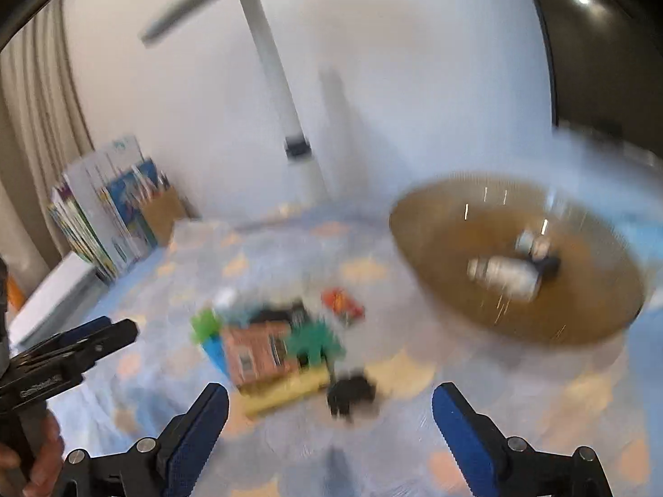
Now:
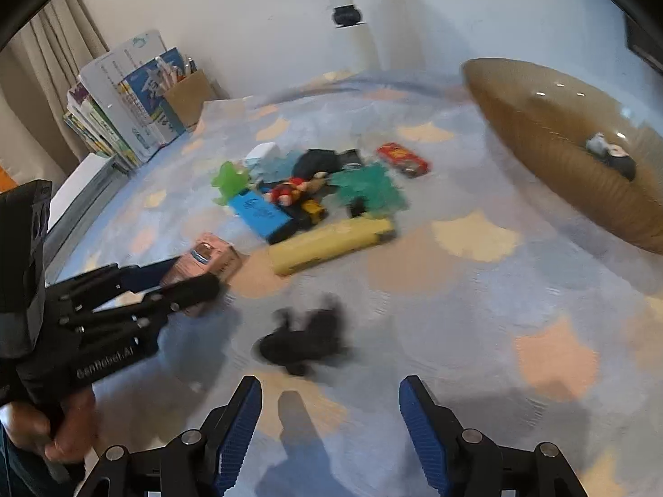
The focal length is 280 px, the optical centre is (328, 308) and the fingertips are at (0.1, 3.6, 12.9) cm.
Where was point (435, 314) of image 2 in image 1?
[366, 446]
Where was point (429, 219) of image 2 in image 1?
[363, 363]
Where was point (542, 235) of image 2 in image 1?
[458, 361]
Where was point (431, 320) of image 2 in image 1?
[363, 450]
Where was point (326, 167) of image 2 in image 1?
[280, 318]
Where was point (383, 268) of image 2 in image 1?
[325, 412]
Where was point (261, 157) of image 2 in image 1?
[227, 306]
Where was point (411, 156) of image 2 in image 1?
[349, 304]
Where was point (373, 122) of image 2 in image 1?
[320, 262]
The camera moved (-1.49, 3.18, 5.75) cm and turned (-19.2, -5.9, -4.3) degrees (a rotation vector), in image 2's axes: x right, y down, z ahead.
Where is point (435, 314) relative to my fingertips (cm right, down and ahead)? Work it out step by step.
In image 1: (366, 446)
Lens distortion: large, but it has little effect on this depth
Without the rotation = (366, 446) rotated by (19.2, 5.9, 4.3) degrees = (384, 347)
Disparity in x = 384 - 435 = -51 px
Pixels from centre = 384 - 328 = 56 px
Depth = (focal length * move right - pixels from centre * move ahead) / disparity = (280 * (-1.49) - 56 * 5.75) / (-51) = (-417.2 - 322) / (-51) = -739.2 / (-51) = 14.5 cm
Right of the camera: about 5.8 cm
Down from the camera: about 0.4 cm
Offset = (right, down, depth) - fingertips = (5.8, 0.4, 14.5) - (0.1, 3.6, 12.9) = (5.7, -3.2, 1.6) cm
Would the fingertips close on that exact spot? no
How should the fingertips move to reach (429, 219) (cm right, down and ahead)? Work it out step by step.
In image 1: (363, 363)
Lens distortion: too large to triangulate
Estimated depth: about 16.7 cm
Right of the camera: about 6.6 cm
Down from the camera: about -5.8 cm
Offset = (right, down, depth) - fingertips = (6.6, -5.8, 16.7) - (0.1, 3.6, 12.9) = (6.5, -9.4, 3.8) cm
Would the fingertips close on that exact spot? no
